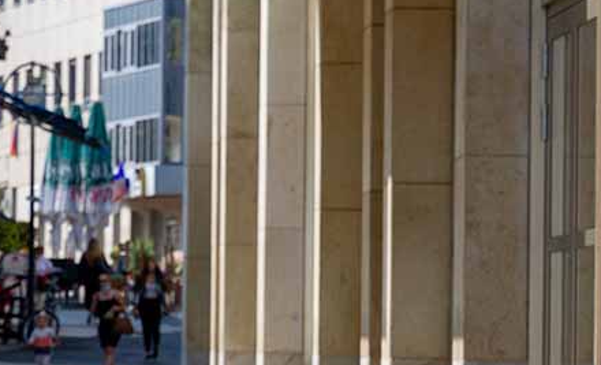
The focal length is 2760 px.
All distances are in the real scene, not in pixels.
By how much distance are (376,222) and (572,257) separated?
477 centimetres

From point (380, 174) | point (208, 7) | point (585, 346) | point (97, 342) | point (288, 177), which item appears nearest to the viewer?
point (585, 346)

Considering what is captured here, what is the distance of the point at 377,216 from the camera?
23.2 metres

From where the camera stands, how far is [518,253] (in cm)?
1975

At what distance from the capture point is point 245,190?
31.1 metres

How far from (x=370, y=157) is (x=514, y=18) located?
384 centimetres

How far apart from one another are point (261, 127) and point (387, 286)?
7231mm

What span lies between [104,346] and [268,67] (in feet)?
38.2

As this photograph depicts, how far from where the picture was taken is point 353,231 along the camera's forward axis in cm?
2571

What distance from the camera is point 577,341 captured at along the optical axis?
60.5ft

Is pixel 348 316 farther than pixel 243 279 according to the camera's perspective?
No

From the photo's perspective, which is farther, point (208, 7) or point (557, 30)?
point (208, 7)

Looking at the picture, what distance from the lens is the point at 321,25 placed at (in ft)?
86.3

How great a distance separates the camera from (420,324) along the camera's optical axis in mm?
21732

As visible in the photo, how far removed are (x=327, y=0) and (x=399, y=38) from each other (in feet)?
15.5

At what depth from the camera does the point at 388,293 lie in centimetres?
2181

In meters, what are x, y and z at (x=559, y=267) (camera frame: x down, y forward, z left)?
(0.58, 19.03, -1.79)

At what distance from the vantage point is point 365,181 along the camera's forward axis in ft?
77.3

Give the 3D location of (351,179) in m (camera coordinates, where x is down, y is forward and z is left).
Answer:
(-0.03, 25.77, -0.48)

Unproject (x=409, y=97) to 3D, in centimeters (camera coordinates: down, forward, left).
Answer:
(-67, 2174, -86)

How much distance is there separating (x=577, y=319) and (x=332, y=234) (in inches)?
291

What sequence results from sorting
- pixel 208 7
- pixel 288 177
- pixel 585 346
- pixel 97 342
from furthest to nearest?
pixel 97 342, pixel 208 7, pixel 288 177, pixel 585 346

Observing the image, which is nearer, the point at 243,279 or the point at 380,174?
the point at 380,174
